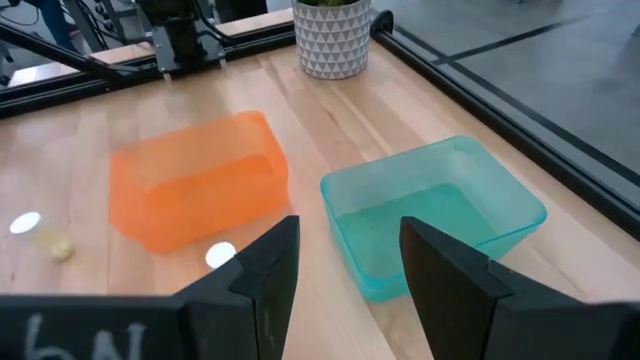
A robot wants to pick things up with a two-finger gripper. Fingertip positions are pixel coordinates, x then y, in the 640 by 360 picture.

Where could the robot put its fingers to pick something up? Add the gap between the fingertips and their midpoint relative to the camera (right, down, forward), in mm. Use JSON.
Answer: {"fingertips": [[258, 167], [304, 162]], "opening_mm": 55, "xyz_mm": [-45, -20, 389]}

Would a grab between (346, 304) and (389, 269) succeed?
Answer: Yes

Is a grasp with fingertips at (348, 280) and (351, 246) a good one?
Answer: No

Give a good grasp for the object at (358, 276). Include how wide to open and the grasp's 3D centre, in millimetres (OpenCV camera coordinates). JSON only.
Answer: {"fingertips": [[340, 279], [364, 260]], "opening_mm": 32, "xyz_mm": [34, 89, 329]}

